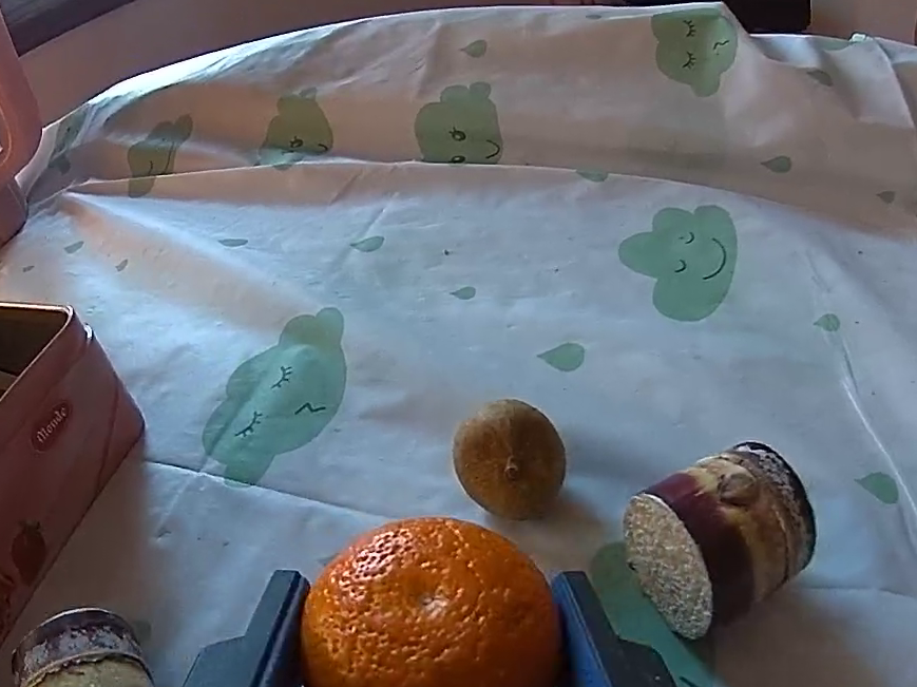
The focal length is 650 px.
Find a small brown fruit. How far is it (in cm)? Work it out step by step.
Position in the image: (508, 451)
Edge pixels: (475, 414), (548, 509)
Size in pixels = sqrt((548 - 475)^2 + (509 - 414)^2) = 120 px
Real size: about 2.8 cm
Depth = focal length * real size / size in pixels = 650 * 2.8 / 120 = 15.2 cm
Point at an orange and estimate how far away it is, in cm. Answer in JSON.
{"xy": [431, 637], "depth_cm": 9.3}
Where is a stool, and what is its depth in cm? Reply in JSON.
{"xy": [765, 3], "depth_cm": 134.3}
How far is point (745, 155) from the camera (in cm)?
24.1
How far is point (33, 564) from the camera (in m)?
0.164
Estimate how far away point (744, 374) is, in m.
0.175
